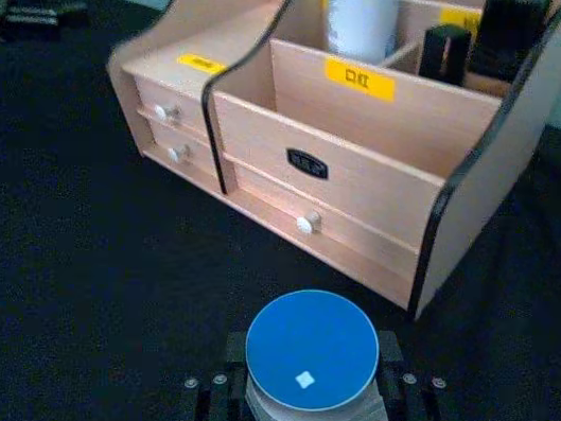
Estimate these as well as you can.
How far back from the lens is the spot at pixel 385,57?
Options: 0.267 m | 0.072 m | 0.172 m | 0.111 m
0.267 m
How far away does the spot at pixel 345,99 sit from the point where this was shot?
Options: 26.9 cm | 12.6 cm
26.9 cm
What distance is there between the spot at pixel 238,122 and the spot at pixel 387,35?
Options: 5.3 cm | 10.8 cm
10.8 cm
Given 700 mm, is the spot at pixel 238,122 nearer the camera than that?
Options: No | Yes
Yes
